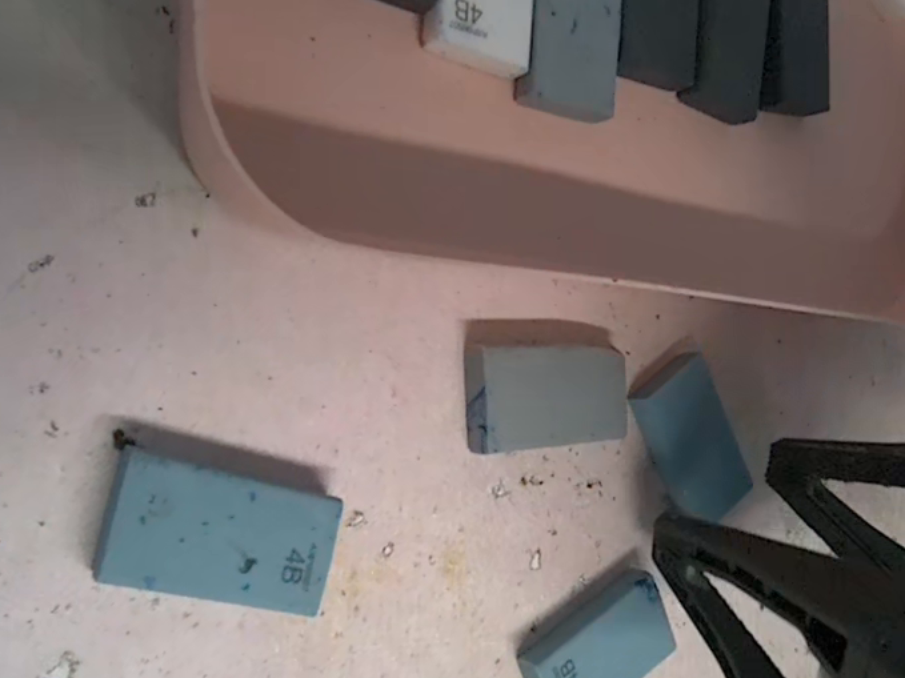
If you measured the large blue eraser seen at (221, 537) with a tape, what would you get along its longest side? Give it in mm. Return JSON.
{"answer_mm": 44}
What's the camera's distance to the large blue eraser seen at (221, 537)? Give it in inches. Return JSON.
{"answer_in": 7.1}
